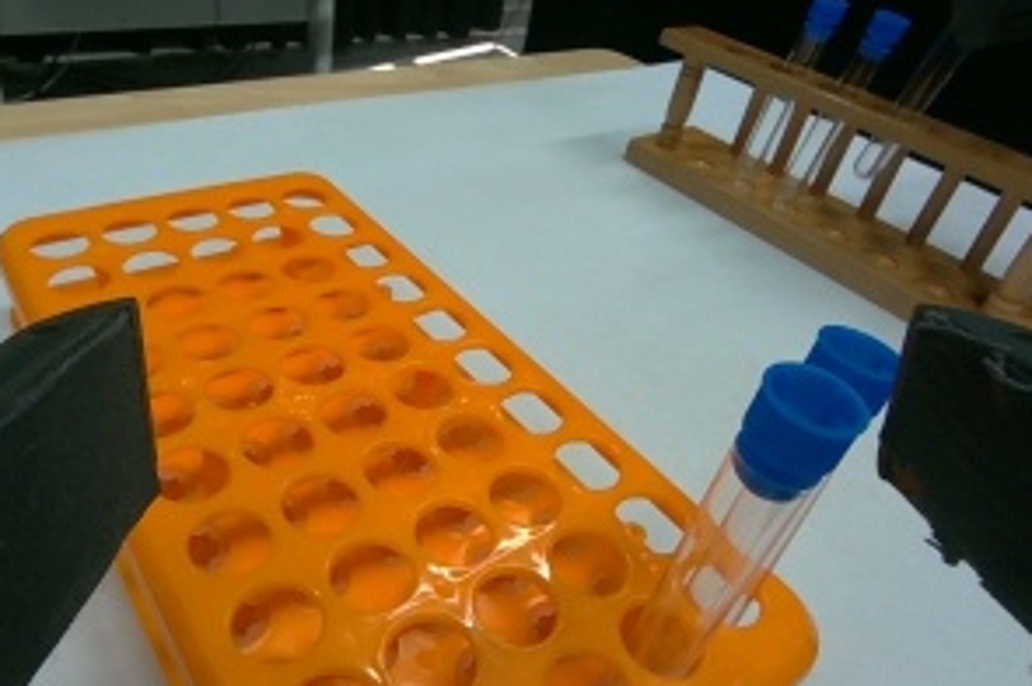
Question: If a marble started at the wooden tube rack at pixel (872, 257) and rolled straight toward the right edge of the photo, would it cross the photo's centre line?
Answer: no

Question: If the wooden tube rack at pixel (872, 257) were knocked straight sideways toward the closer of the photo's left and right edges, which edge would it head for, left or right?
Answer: right

